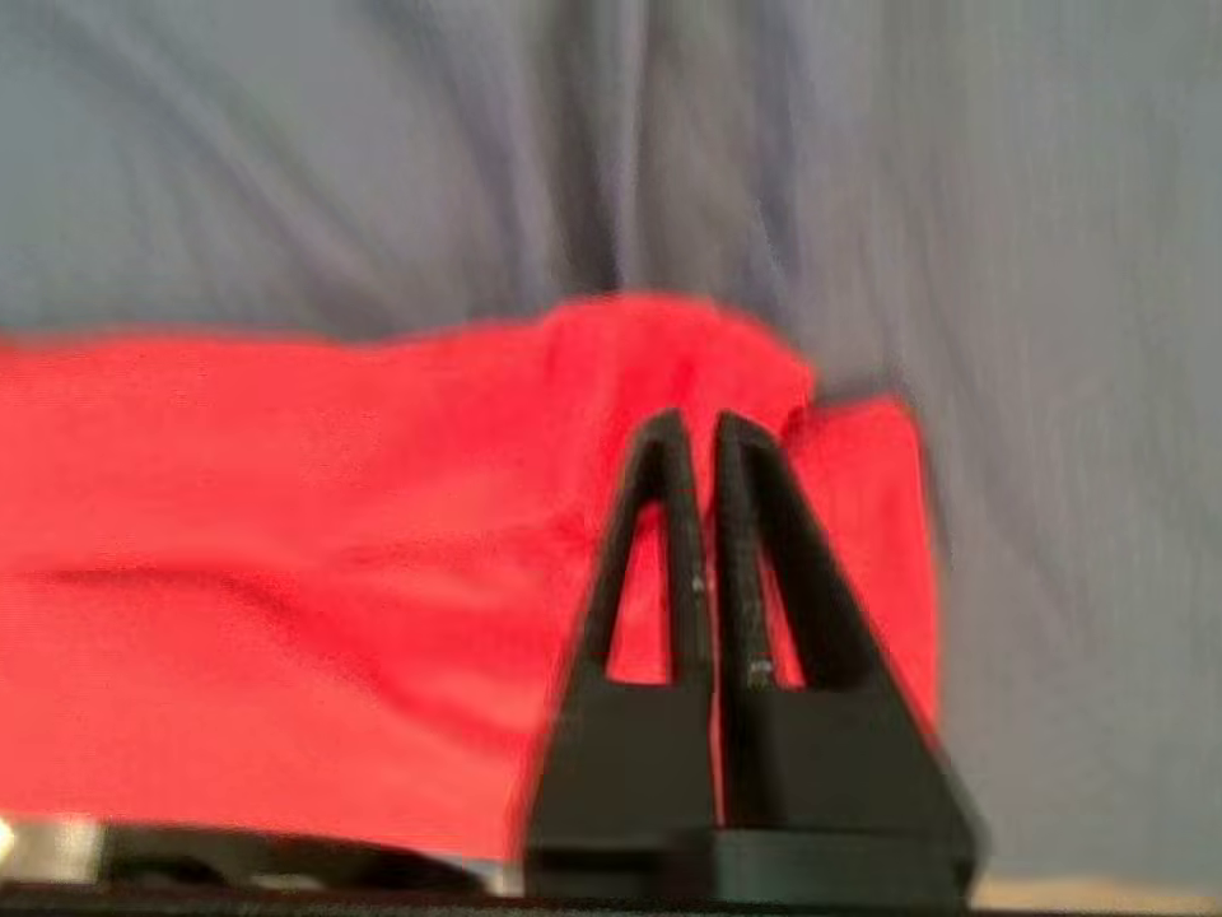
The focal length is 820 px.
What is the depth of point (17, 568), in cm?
22.0
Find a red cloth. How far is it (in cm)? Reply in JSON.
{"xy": [203, 552], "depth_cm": 21.1}
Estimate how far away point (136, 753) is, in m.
0.228
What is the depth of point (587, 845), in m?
0.069
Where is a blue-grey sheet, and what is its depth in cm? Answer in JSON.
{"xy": [1068, 212], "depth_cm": 21.8}
